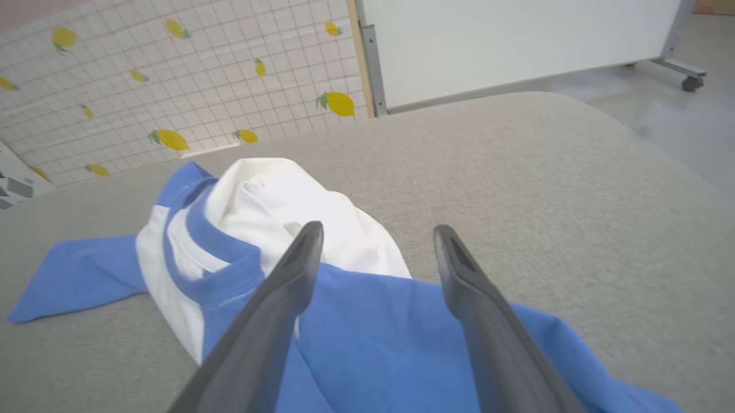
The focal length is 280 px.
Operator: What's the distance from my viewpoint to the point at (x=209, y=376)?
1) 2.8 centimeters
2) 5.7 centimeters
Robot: 2
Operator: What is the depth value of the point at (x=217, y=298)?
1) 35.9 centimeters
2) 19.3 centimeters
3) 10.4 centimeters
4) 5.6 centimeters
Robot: 2
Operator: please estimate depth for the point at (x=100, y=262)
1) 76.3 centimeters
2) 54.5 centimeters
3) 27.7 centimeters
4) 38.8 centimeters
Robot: 3
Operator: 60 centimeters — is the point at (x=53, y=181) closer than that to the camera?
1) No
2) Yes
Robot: 1
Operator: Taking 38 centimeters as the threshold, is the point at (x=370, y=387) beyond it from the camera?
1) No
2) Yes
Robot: 1
